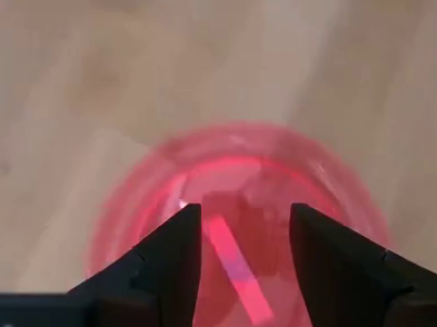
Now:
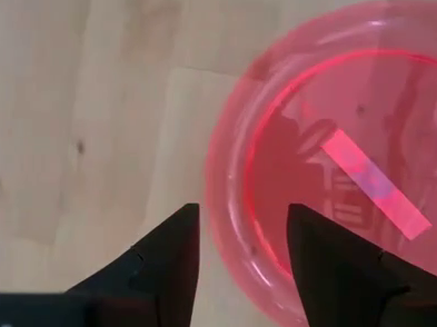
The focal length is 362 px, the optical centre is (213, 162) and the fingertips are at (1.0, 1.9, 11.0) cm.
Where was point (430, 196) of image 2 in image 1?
[276, 290]
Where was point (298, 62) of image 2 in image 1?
[200, 153]
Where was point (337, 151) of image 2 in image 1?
[215, 236]
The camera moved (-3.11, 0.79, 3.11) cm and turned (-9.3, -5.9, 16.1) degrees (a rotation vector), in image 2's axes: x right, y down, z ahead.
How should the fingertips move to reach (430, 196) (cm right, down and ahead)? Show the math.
Match in image 1: (276, 290)
Lens distortion: small
With the camera's turn undone = (276, 290) rotated by (9.3, 5.9, -16.1) degrees = (337, 203)
Shift in x = 337 - 430 = -93 px
Pixels from centre = 337 - 213 = 124 px
Depth = (focal length * move right - pixels from centre * move ahead) / shift = (362 * (-3.11) - 124 * 3.11) / (-93) = (-1125.82 - 385.64) / (-93) = -1511.46 / (-93) = 16.3 cm
Right of the camera = (x - centre x) * depth / focal length = (430 - 213) * 16.3 / 362 = 9.8 cm
Down from the camera = (y - centre y) * depth / focal length = (196 - 162) * 16.3 / 362 = 1.5 cm
Offset = (right, down, depth) - fingertips = (9.8, 1.5, 16.3) - (1.0, 1.9, 11.0) = (8.8, -0.4, 5.3) cm
Between the fingers? no
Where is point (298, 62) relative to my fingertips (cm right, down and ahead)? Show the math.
Match in image 1: (200, 153)
Lens distortion: small
With the camera's turn undone = (200, 153) rotated by (9.3, 5.9, -16.1) degrees = (227, 93)
Shift in x = 227 - 298 = -71 px
Pixels from centre = 227 - 213 = 14 px
Depth = (focal length * move right - pixels from centre * move ahead) / shift = (362 * (-3.11) - 14 * 3.11) / (-71) = (-1125.82 - 43.54) / (-71) = -1169.36 / (-71) = 16.5 cm
Right of the camera = (x - centre x) * depth / focal length = (298 - 213) * 16.5 / 362 = 3.9 cm
Down from the camera = (y - centre y) * depth / focal length = (62 - 162) * 16.5 / 362 = -4.6 cm
Offset = (right, down, depth) - fingertips = (3.9, -4.6, 16.5) - (1.0, 1.9, 11.0) = (2.9, -6.5, 5.5) cm
Between the fingers? no
